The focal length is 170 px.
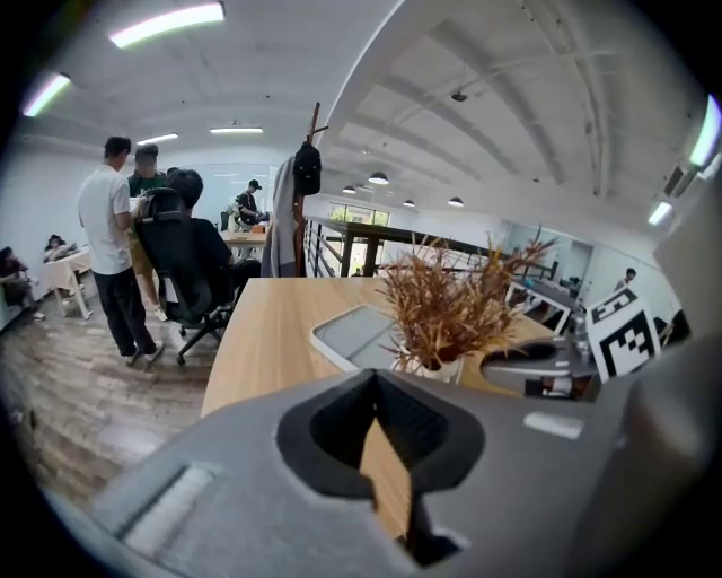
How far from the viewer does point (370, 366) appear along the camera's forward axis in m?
0.299

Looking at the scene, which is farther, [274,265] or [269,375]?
[274,265]

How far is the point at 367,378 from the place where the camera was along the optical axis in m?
0.093

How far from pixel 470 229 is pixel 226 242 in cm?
663.5

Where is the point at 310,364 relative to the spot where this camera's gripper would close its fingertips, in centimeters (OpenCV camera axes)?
(-11.1, 9.4, 19.1)

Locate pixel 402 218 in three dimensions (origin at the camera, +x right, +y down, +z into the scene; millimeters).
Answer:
(1529, -2821, 6617)

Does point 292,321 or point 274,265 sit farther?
point 274,265

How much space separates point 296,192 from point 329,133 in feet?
5.164

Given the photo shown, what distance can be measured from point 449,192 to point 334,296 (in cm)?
686.0

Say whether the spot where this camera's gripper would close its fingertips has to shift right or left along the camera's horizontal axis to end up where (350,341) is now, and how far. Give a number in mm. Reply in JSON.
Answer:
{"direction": "left", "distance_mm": 39}

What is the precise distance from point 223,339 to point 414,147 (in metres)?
5.355

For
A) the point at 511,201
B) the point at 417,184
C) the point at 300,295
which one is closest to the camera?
the point at 300,295

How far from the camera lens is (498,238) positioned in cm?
481.9

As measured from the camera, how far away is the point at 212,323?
1.088 meters

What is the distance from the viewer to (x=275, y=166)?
3590mm

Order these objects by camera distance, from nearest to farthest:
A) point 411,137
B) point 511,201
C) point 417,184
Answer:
point 411,137
point 511,201
point 417,184

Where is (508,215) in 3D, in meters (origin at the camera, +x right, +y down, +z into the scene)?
(4.635, -2.336, 4.302)

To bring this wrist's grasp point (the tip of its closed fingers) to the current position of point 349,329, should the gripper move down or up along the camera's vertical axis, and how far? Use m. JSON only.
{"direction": "down", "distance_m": 0.046}

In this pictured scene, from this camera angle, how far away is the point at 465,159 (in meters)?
3.687

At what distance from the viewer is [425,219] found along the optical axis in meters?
6.227

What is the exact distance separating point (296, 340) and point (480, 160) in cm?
581.1

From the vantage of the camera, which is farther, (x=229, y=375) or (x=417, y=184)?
(x=417, y=184)

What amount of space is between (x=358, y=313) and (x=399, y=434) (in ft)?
1.281

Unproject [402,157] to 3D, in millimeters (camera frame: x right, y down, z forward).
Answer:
(1112, -3877, 4305)

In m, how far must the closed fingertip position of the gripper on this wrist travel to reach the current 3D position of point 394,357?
0.238

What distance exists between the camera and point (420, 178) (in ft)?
17.963

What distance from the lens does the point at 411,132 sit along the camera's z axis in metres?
3.112
